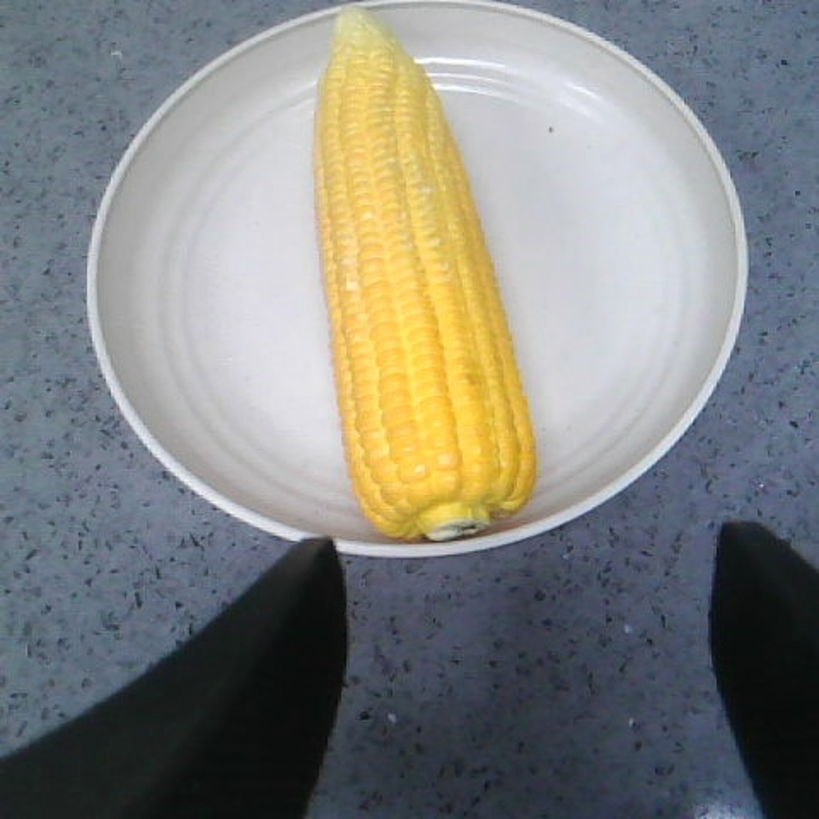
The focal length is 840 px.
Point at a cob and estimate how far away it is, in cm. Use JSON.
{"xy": [437, 435], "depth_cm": 20.0}
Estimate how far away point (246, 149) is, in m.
0.29
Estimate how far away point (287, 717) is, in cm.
9.4
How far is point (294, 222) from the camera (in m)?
0.28
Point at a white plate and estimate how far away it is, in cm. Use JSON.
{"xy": [608, 203], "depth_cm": 28.4}
